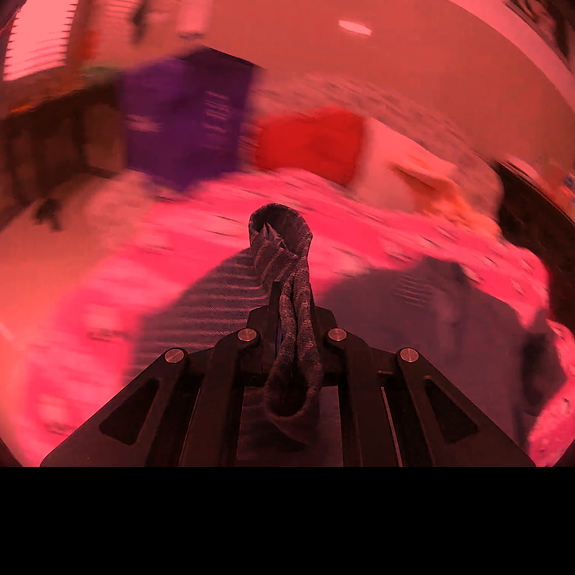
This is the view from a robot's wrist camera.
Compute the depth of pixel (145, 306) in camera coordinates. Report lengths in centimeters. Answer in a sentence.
The camera is 22.1 cm from pixel (145, 306).
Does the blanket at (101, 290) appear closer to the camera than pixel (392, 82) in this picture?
yes
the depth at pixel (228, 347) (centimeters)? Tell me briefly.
7.2 cm or so.
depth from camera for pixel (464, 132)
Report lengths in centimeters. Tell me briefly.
75.1 cm, roughly.
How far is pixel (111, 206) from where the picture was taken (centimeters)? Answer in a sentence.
The depth is 43.9 cm.
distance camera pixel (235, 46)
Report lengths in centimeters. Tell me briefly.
91.2 cm, roughly.
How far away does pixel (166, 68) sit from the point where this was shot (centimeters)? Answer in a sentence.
Its depth is about 33.8 cm.
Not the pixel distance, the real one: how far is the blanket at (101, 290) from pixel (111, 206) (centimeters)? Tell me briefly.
About 32.6 cm.
